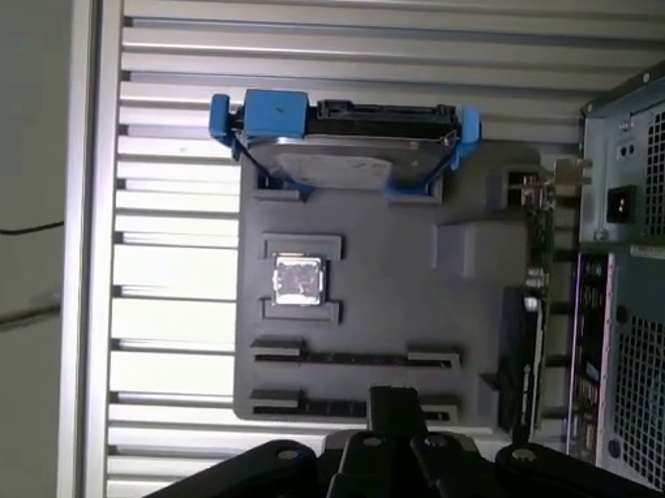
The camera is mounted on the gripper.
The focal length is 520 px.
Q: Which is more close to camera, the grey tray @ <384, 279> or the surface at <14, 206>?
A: the grey tray @ <384, 279>
